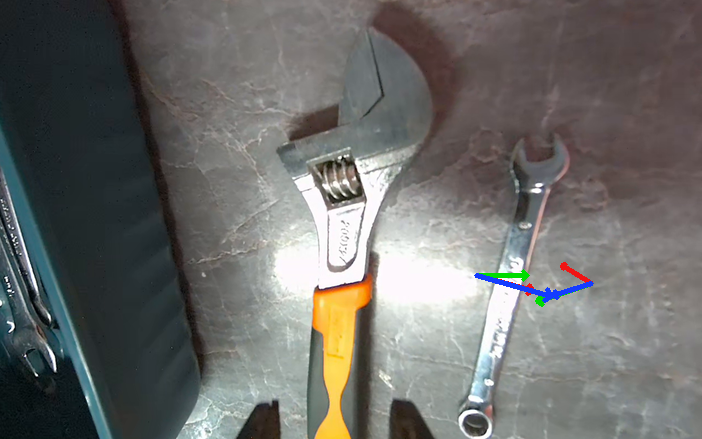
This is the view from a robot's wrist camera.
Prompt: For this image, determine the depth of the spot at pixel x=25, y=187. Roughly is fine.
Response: Roughly 10 cm

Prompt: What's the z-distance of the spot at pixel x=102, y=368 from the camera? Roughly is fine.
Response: Roughly 12 cm

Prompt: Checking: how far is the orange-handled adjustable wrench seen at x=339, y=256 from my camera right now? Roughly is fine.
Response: Roughly 14 cm

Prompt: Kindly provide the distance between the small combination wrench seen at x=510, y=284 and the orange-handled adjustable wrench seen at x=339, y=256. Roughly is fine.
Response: Roughly 6 cm

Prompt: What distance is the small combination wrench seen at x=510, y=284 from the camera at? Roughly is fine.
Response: Roughly 14 cm

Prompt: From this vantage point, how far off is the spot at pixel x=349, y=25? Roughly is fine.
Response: Roughly 13 cm

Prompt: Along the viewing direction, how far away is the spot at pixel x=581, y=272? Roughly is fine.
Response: Roughly 14 cm

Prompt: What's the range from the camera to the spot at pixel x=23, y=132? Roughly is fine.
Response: Roughly 10 cm

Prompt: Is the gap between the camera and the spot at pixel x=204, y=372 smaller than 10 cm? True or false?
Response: False

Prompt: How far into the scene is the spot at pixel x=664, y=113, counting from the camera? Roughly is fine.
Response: Roughly 12 cm

